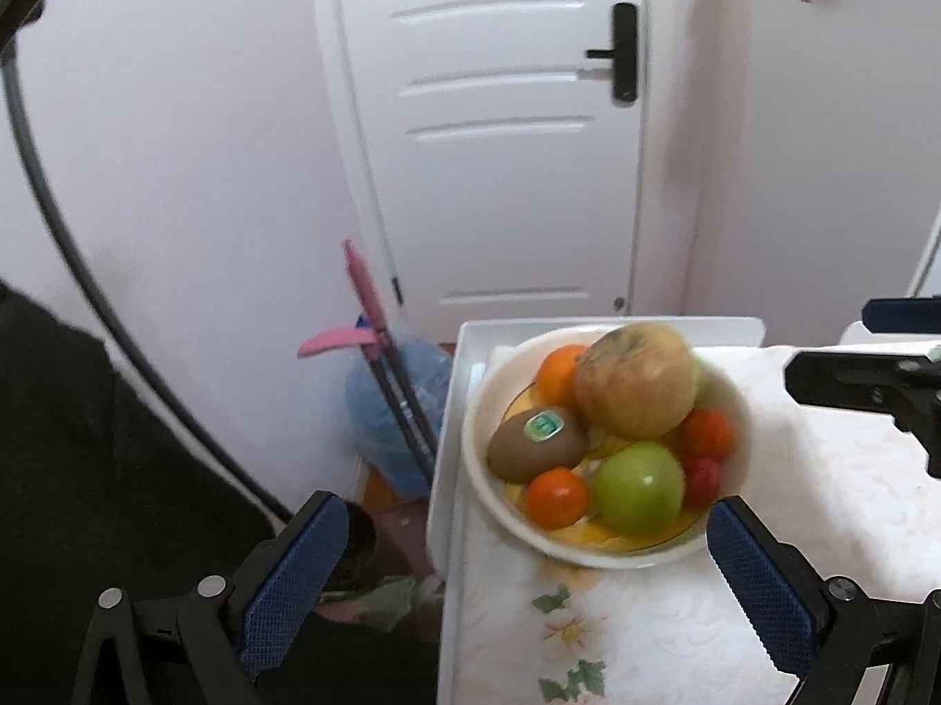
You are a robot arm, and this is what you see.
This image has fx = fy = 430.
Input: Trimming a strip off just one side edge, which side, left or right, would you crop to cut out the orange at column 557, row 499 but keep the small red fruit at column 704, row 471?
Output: left
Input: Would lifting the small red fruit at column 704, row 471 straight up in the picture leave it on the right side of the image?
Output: yes
